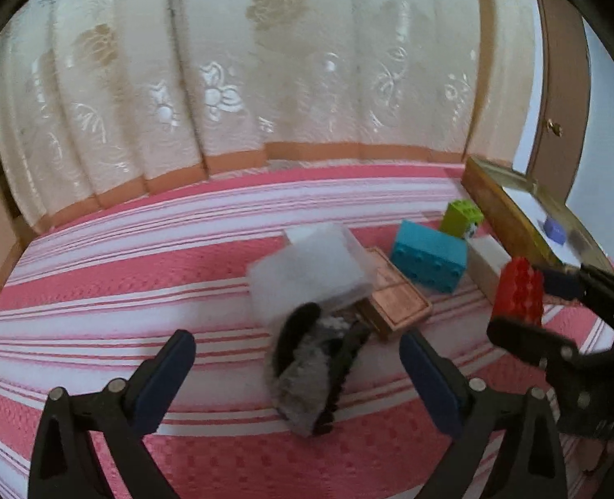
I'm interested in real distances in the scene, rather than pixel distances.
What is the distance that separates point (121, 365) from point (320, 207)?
0.825 ft

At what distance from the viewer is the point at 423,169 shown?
402 mm

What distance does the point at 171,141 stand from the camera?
0.932 ft

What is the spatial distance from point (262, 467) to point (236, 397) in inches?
1.78

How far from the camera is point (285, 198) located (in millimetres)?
302

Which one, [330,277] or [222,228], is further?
[222,228]

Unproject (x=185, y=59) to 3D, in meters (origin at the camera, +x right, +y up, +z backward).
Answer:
(-0.143, 0.235, -0.212)

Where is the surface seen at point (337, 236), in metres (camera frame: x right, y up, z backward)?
(0.023, 0.010, -0.191)

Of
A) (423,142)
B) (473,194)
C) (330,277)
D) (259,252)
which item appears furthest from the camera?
(423,142)

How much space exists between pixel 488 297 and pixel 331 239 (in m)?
0.15

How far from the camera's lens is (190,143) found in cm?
29.7

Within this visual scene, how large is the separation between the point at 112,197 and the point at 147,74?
7.85 inches

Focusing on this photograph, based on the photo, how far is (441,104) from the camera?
1.211ft

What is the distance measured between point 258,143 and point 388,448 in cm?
36.6

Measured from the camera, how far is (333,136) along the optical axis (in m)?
0.36

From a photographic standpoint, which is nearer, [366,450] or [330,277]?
[366,450]

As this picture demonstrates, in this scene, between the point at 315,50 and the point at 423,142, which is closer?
the point at 315,50

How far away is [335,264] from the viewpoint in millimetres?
162

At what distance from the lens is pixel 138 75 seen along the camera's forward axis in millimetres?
199

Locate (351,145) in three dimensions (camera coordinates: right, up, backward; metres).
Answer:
(0.073, 0.169, -0.381)

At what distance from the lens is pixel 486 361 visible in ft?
0.44

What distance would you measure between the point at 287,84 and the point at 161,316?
1.075 feet

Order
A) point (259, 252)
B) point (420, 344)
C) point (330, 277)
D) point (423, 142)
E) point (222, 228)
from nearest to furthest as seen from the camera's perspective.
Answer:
point (420, 344) < point (330, 277) < point (259, 252) < point (222, 228) < point (423, 142)
